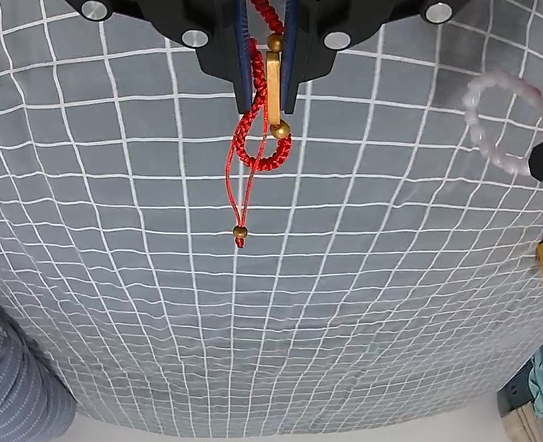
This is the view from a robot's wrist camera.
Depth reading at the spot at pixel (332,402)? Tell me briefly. It's roughly 74.6 cm from the lens.
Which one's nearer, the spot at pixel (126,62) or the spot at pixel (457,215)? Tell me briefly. The spot at pixel (126,62), I think.
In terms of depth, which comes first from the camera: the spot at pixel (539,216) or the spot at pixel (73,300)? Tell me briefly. The spot at pixel (539,216) is closer.
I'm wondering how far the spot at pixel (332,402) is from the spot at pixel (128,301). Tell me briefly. Best guess: 59.8 cm.
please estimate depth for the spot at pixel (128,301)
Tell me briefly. 42.8 cm, roughly.
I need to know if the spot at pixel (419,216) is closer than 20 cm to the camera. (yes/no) no
